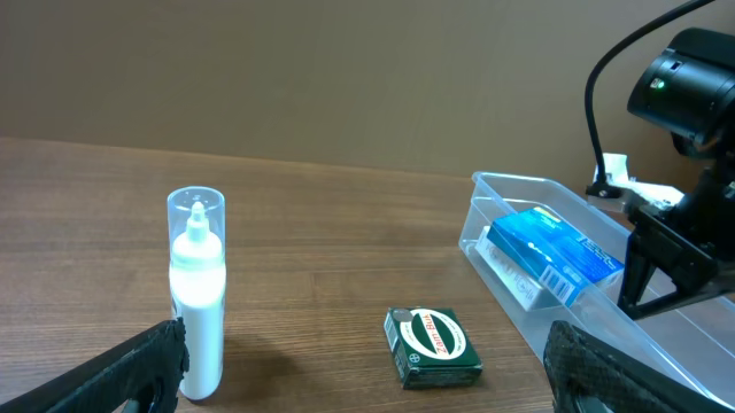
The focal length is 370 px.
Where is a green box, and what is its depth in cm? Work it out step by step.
Position in the image: (434, 356)
Opposite edges: (391, 349), (470, 343)
Span in pixels = sqrt((470 - 391)**2 + (349 - 343)**2) = 79 px
Physical span ~ 6.5 cm
Depth = focal length * physical span / span in pixels = 370 * 6.5 / 79 = 30.4 cm
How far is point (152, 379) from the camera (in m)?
0.081
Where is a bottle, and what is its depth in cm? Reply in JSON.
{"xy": [198, 271], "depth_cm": 19.9}
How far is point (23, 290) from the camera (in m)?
0.295
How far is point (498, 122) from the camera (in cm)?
66.0
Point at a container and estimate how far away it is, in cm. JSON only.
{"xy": [680, 340], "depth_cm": 33.9}
